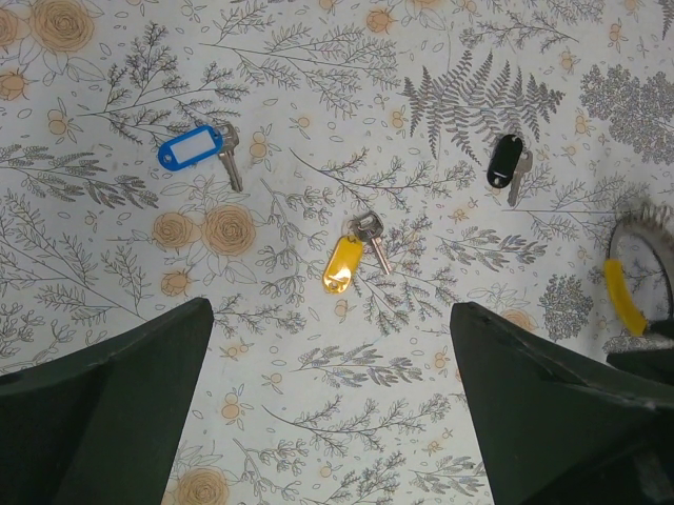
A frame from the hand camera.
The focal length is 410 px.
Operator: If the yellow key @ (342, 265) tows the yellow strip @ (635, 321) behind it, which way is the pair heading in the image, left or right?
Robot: left
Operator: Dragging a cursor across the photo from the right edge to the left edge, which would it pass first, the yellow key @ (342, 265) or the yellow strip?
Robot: the yellow strip
